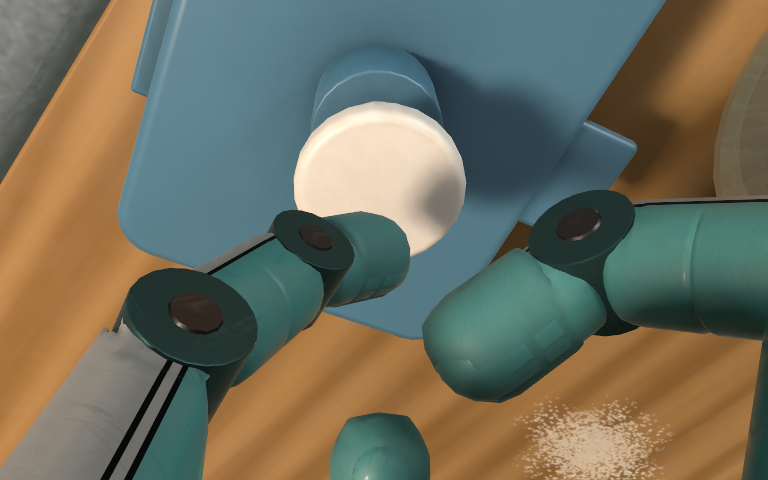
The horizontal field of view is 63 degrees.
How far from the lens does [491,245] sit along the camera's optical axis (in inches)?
10.50

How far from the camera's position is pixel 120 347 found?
76mm

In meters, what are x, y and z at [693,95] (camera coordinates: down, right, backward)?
(-0.078, 0.167, -0.338)

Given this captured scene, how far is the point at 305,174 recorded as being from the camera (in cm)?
16.8

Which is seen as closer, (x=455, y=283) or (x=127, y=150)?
(x=455, y=283)

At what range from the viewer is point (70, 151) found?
0.345 meters

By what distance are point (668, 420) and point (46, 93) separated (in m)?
0.549

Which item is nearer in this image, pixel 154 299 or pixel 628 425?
pixel 154 299

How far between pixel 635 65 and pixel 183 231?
0.794 feet

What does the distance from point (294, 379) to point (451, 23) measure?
30.1 cm

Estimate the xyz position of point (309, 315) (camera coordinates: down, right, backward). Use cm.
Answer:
(1.3, -1.3, -10.8)

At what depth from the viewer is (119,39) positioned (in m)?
0.313

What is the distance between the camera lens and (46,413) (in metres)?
0.069

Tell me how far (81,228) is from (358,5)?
0.806ft

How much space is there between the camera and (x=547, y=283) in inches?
3.63

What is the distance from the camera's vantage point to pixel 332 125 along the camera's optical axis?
0.162 m

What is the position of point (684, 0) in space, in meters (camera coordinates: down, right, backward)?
(-0.119, 0.149, -0.311)

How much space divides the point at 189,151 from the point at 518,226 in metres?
0.212

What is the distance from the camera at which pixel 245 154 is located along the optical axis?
9.46 inches

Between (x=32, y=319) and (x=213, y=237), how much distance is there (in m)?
0.223

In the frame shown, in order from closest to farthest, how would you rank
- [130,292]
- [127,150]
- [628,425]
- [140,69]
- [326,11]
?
[130,292] → [326,11] → [140,69] → [127,150] → [628,425]

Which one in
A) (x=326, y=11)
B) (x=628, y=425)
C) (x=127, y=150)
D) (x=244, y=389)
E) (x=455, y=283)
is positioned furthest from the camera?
(x=628, y=425)
